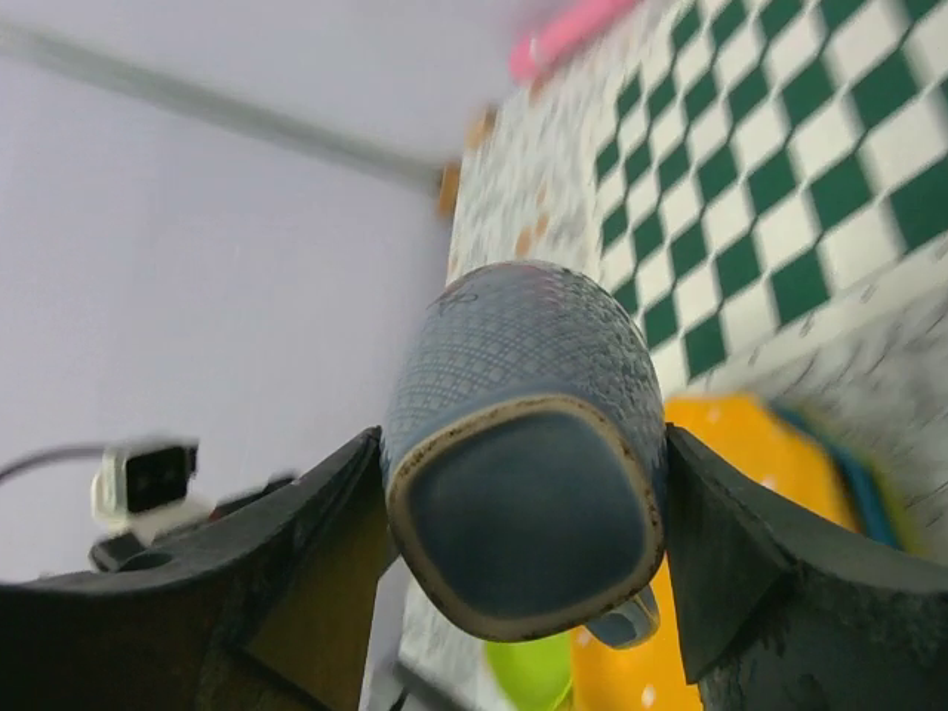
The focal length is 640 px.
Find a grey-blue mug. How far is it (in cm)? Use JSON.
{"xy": [529, 446], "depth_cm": 10.1}
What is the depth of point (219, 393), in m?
0.833
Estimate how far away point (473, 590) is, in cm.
10.7
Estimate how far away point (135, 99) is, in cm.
84.2
